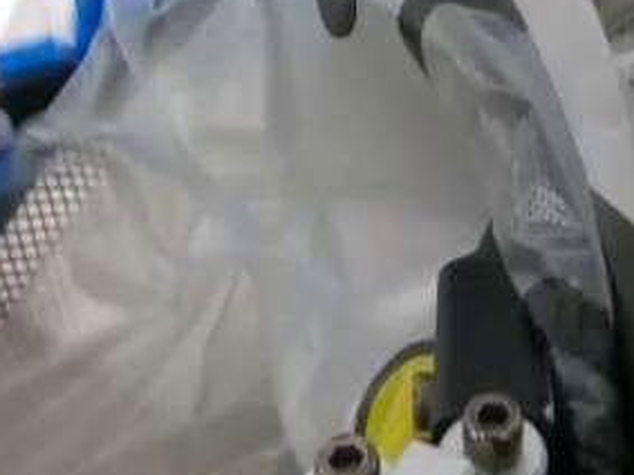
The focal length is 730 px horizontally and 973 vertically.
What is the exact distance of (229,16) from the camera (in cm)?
16.6

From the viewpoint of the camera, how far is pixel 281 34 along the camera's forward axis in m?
0.159

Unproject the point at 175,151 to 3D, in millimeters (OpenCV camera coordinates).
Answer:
(-33, -16, 189)

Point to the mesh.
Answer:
(10, 256)

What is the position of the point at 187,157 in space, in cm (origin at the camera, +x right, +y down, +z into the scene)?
(-3.0, -1.5, 18.7)

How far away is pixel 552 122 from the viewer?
10.2 cm

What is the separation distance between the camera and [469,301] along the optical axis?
0.105 metres

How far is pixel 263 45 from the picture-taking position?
163 millimetres

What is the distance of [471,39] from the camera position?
0.110 metres

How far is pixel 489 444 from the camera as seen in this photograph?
0.081m

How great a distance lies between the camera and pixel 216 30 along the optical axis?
170mm
